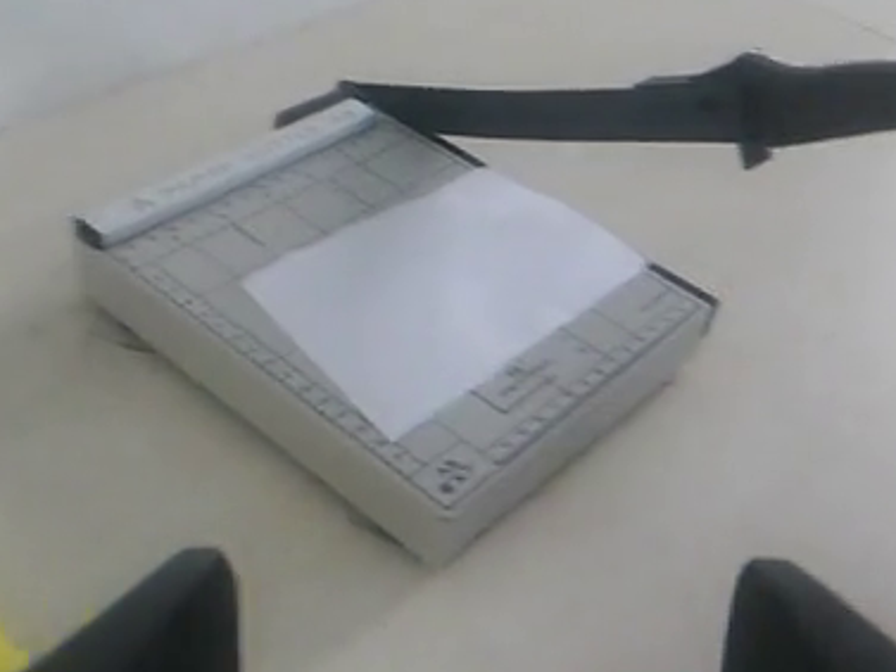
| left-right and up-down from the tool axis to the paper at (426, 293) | left: 2.2 cm, down: 7.3 cm |
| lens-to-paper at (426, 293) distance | 50.1 cm |
